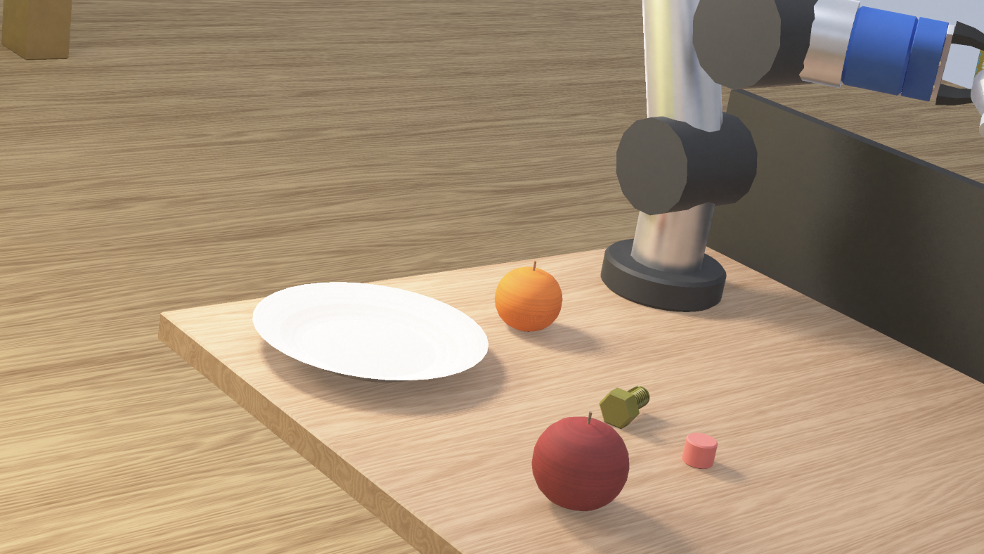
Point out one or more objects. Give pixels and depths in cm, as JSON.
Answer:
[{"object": "cylinder", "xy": [699, 451], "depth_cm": 139.4}]

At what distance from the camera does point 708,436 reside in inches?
55.61

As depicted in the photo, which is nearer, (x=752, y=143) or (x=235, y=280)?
(x=752, y=143)

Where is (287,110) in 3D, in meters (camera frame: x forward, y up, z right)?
(4.500, 0.466, -0.575)

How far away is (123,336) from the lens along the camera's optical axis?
295.3 cm

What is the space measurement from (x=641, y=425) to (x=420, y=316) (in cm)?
26.0

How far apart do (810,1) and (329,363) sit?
54.9 cm

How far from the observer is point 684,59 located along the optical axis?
170.2 cm

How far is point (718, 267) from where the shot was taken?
1.800 meters

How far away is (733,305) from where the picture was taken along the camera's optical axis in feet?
5.889

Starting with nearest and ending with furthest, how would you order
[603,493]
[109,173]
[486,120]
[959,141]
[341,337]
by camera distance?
[603,493], [341,337], [109,173], [486,120], [959,141]

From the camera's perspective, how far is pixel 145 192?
3.691 m

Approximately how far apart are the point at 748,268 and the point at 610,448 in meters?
0.700

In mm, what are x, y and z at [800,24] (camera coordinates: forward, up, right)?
(1441, 226, 278)

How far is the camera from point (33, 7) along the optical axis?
451.3 cm

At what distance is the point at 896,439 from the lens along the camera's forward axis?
1525 millimetres

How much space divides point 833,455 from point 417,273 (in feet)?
6.816

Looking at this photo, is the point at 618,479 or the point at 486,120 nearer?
the point at 618,479
